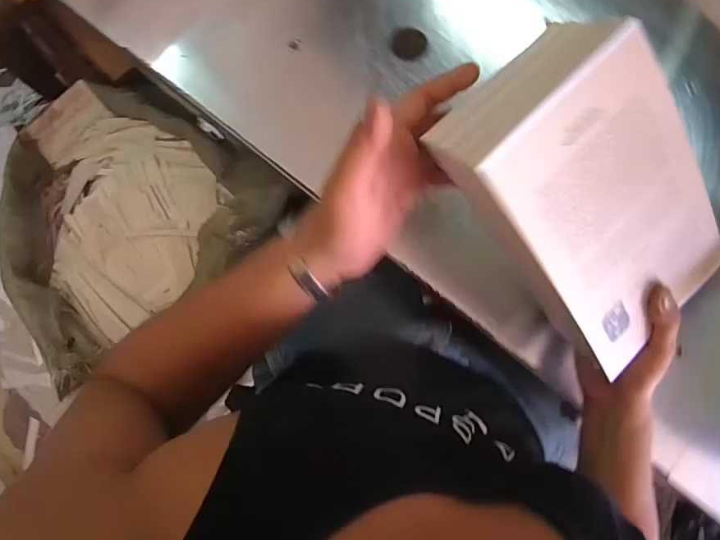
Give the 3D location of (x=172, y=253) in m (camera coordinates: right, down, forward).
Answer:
(-0.268, -0.019, 0.695)

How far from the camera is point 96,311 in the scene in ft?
2.295

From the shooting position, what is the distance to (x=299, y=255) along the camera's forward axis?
0.332 meters

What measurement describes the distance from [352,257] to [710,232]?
0.273 m

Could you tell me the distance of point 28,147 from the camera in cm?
72.4

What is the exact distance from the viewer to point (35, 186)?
0.733 meters

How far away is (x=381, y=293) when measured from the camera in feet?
1.877

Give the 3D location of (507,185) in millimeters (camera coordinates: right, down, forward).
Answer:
(79, -43, 262)

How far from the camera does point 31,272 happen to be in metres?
0.649

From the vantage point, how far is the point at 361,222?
1.046 feet

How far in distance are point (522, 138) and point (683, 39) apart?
44.2 centimetres

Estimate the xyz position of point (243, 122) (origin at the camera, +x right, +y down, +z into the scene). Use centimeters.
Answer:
(-21.0, -26.6, 87.6)

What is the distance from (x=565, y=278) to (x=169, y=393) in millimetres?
284

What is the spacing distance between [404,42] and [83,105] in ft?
2.070

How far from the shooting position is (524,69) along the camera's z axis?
0.309m

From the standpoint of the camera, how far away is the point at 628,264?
311 millimetres
